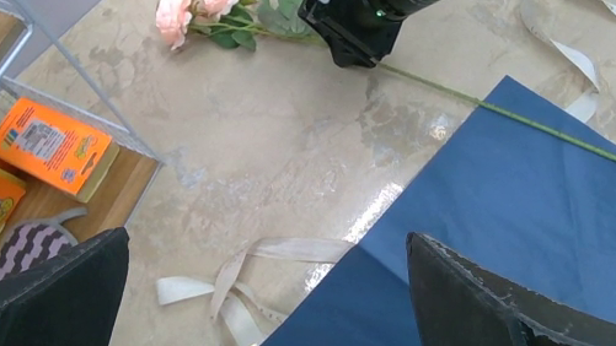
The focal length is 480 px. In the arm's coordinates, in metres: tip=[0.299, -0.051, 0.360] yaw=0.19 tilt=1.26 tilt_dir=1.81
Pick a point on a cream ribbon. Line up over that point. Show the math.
Cream ribbon: pixel (176, 288)
Spot straight below the gripper: (321, 322)
Offset right in the picture ~ -0.148 m
Offset up in the picture ~ 0.039 m
Picture right, in the arm's axes = (cos(yaw), sin(yaw)) = (cos(0.19), sin(0.19)) = (0.982, 0.189)
Picture up, in the arm's axes = (-sin(yaw), cos(yaw)) = (-0.189, 0.982)
Move = offset right * picture right + offset up * picture up = -0.148 * (0.982, 0.189) + 0.039 * (-0.189, 0.982) = (-0.153, 0.010) m
New position = tip + move = (0.299, -0.051) + (-0.153, 0.010) = (0.146, -0.041) m
Distance to move = sqrt((-0.153)**2 + 0.010**2) = 0.153 m
Lined up before the move (within 0.02 m)? 0.153 >= 0.02, so no
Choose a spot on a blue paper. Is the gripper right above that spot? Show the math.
Blue paper: pixel (556, 217)
Spot straight below the gripper: (321, 322)
Offset right in the picture ~ 0.235 m
Offset up in the picture ~ 0.105 m
Picture right, in the arm's axes = (cos(yaw), sin(yaw)) = (cos(0.19), sin(0.19)) = (0.982, 0.189)
Picture up, in the arm's axes = (-sin(yaw), cos(yaw)) = (-0.189, 0.982)
Move = offset right * picture right + offset up * picture up = 0.235 * (0.982, 0.189) + 0.105 * (-0.189, 0.982) = (0.211, 0.148) m
New position = tip + move = (0.299, -0.051) + (0.211, 0.148) = (0.510, 0.097) m
Distance to move = sqrt(0.211**2 + 0.148**2) = 0.258 m
Lined up (within 0.02 m)? 0.258 >= 0.02, so no
